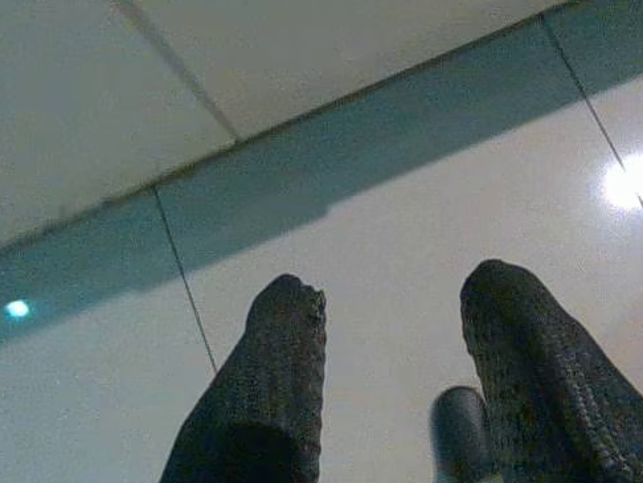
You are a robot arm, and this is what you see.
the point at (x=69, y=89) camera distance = 45 centimeters
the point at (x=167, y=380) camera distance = 68 centimeters
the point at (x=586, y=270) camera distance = 63 centimeters
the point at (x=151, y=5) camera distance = 40 centimeters
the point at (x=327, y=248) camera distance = 68 centimeters
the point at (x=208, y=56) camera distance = 48 centimeters
